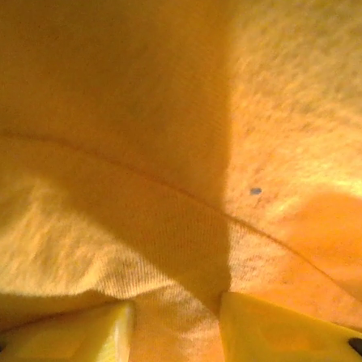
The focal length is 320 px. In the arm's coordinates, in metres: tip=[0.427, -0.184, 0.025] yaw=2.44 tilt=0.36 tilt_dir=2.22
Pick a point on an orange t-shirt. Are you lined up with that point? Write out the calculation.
Orange t-shirt: at (110, 117)
Where the gripper would land: (172, 308)
Gap right in the picture ≈ -0.011 m
Gap up in the picture ≈ 0.058 m
Picture right, in the arm's axes = (cos(yaw), sin(yaw)) = (cos(2.44), sin(2.44)) = (-0.764, 0.645)
Picture up, in the arm's axes = (-sin(yaw), cos(yaw)) = (-0.645, -0.764)
Move = gap right × picture right + gap up × picture up = -0.011 × (-0.764, 0.645) + 0.058 × (-0.645, -0.764) = (-0.029, -0.051) m
New position = tip + move = (0.427, -0.184) + (-0.029, -0.051) = (0.398, -0.235) m
Distance to move = √((-0.029)² + (-0.051)²) = 0.059 m
Lined up (within 0.02 m)? 0.059 ≥ 0.02, so no
